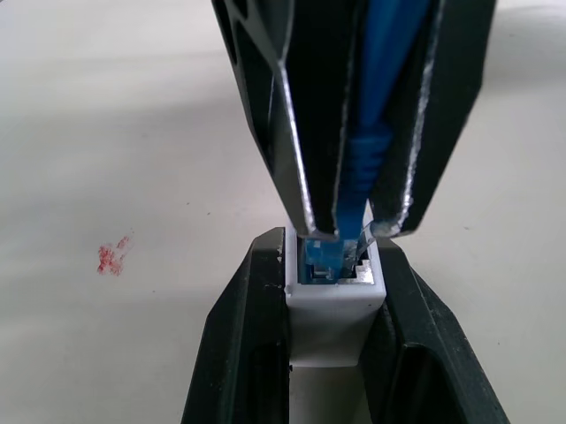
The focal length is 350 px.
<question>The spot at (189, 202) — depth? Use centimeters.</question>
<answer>12.6 cm</answer>
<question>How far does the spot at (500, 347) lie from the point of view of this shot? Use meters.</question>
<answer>0.092 m</answer>
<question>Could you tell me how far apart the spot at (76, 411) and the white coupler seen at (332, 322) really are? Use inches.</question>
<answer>2.8 in</answer>
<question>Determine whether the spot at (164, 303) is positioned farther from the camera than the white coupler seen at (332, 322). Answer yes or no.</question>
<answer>Yes</answer>
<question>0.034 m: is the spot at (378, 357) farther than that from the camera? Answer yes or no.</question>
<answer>Yes</answer>
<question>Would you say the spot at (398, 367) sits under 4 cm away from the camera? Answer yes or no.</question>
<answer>No</answer>
